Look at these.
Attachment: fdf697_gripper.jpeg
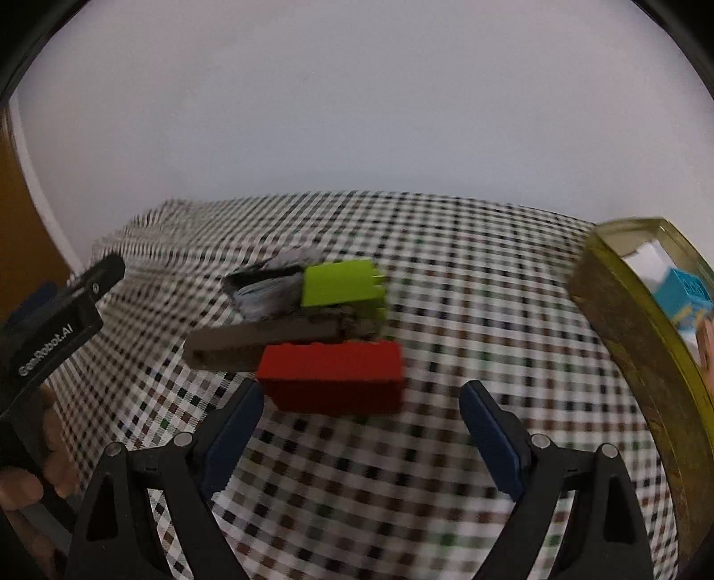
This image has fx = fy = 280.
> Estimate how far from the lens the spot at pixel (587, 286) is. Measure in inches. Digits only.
5.3
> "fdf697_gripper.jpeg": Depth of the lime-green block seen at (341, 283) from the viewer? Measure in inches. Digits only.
5.5
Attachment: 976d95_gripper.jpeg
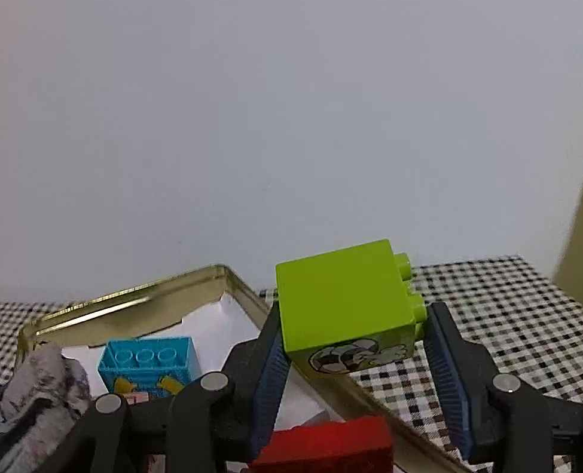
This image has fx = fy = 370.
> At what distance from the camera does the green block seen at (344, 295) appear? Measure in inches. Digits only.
4.2
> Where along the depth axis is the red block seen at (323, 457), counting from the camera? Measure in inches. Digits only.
5.2
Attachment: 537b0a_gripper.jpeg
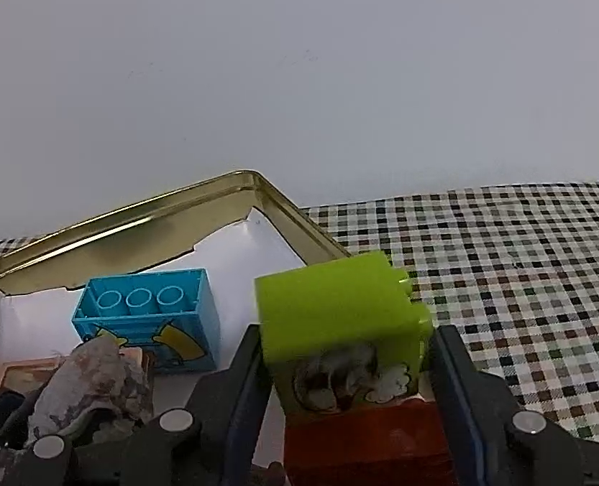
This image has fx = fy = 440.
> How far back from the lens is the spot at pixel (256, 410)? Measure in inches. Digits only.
3.8
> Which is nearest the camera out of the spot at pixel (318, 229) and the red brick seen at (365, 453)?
red brick seen at (365, 453)
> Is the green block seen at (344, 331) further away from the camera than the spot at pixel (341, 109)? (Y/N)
N
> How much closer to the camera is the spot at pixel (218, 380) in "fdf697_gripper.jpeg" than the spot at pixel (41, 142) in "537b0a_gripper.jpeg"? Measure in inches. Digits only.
6.5
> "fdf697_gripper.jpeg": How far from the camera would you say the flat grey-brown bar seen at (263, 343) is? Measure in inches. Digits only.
5.0
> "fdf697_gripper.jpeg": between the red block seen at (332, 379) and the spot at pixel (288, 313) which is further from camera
spot at pixel (288, 313)
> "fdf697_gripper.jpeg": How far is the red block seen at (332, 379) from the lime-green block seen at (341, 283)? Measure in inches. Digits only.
2.1
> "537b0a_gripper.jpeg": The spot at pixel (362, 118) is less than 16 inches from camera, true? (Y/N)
Y
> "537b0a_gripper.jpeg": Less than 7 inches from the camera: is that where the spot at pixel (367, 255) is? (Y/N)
Y
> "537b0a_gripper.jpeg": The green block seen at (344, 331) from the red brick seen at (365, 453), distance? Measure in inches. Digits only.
1.5
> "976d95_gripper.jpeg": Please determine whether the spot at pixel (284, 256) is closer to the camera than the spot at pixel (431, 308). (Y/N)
N
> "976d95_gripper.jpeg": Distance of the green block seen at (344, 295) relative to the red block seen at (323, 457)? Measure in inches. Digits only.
3.1
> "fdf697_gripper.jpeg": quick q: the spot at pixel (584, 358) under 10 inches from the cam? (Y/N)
Y
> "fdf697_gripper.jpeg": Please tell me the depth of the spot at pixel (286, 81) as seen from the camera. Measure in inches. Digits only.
8.3
